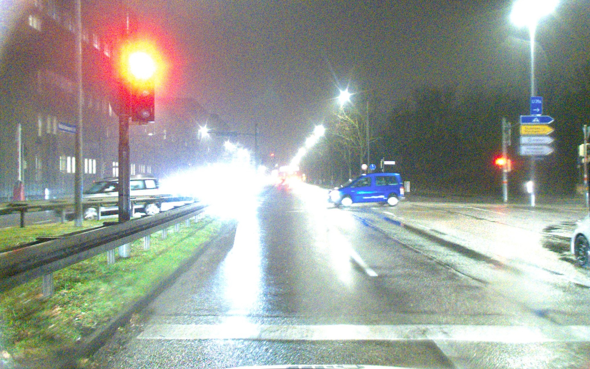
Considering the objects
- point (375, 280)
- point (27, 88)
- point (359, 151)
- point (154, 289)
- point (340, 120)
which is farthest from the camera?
point (340, 120)

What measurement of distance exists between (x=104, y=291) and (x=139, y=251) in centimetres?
366

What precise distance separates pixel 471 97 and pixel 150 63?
50.7m

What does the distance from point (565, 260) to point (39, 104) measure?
49.6 m

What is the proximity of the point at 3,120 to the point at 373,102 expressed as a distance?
35.9m

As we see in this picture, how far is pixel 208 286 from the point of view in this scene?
7314mm

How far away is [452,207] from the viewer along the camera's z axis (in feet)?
84.8

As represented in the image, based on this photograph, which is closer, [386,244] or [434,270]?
[434,270]

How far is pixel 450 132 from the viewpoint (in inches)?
2191

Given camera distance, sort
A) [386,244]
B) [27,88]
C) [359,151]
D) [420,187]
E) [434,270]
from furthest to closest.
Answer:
[420,187] > [359,151] > [27,88] > [386,244] > [434,270]

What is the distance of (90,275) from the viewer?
6682 mm

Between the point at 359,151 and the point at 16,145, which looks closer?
the point at 16,145

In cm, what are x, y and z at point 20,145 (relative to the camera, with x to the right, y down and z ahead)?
(-2081, -252, 3694)

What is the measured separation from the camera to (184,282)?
24.6 feet

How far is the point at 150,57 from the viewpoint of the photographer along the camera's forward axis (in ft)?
28.1

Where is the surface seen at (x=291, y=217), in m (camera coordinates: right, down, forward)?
(-0.35, 1.38, 20.01)

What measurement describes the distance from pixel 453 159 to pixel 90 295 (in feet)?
198

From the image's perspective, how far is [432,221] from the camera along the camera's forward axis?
18.3m

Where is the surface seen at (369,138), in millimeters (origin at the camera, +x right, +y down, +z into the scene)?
(8126, -4833, 57967)

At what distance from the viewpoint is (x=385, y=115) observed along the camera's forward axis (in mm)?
59213

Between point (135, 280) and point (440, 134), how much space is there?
201 feet

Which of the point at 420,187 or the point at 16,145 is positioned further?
the point at 420,187

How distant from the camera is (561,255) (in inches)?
414
